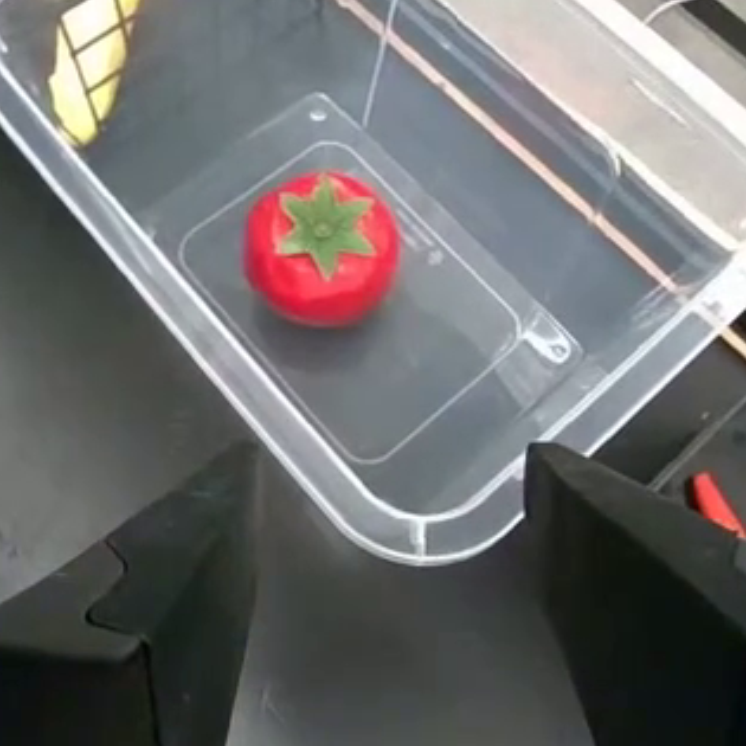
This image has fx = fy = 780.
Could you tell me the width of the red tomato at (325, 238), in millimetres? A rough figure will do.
Somewhere near 67mm.

